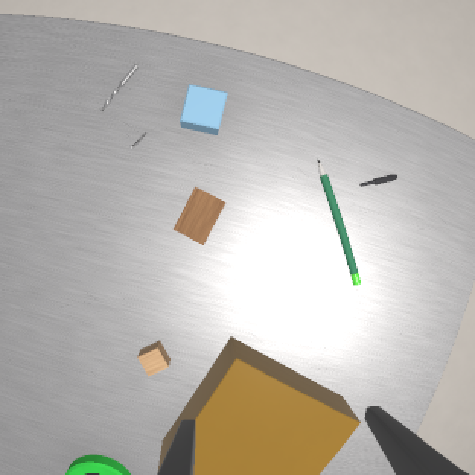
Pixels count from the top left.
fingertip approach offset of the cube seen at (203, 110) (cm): 23.6
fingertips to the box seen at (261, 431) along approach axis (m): 0.206
